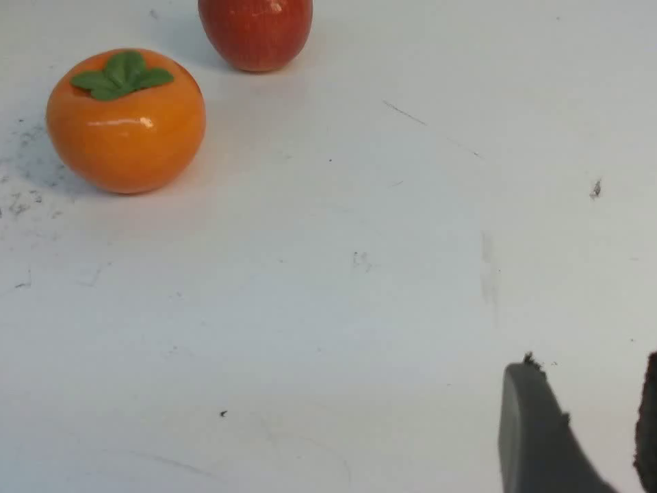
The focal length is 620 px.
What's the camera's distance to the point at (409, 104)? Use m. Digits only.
0.435
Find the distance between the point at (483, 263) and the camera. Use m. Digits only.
0.316
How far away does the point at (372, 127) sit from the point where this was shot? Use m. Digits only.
0.414
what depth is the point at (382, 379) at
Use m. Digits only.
0.264
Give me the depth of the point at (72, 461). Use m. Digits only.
0.239
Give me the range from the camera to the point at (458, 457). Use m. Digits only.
0.236
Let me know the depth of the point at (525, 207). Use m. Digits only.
0.349
